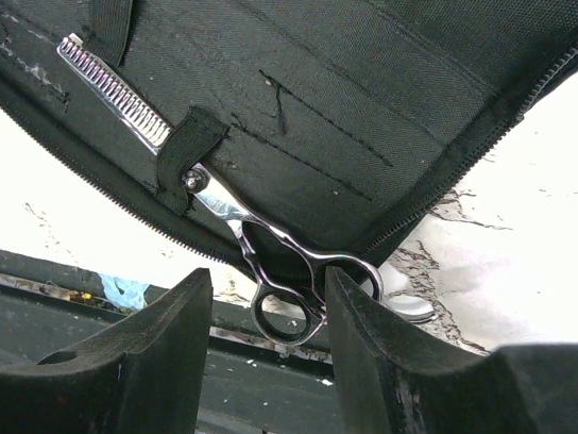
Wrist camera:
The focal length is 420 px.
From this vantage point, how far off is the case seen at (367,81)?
Looks like 13.1cm.
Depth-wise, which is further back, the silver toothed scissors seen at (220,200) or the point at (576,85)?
The silver toothed scissors seen at (220,200), by depth.
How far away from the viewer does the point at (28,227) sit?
20.4cm or so.
